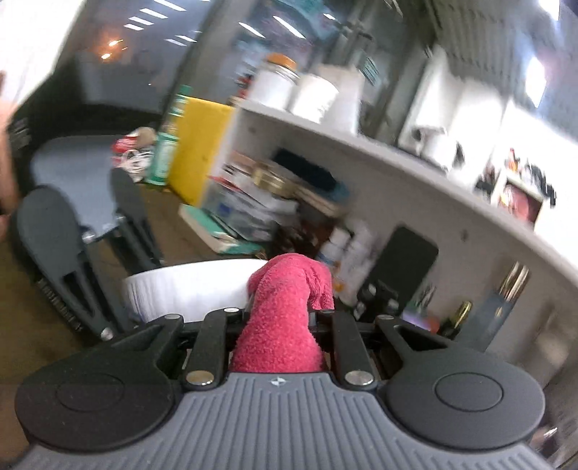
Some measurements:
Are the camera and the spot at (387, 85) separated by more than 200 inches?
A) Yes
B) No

B

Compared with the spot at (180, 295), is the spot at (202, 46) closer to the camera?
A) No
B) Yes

A

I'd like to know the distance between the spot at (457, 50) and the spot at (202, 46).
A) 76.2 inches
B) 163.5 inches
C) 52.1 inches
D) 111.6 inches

D

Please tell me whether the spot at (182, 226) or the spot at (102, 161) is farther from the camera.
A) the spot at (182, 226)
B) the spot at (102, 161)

A

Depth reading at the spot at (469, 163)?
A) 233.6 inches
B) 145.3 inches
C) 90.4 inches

C

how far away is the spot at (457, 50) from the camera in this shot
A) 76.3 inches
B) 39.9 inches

A

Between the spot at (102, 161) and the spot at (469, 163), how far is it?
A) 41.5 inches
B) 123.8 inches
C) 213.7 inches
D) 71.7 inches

B

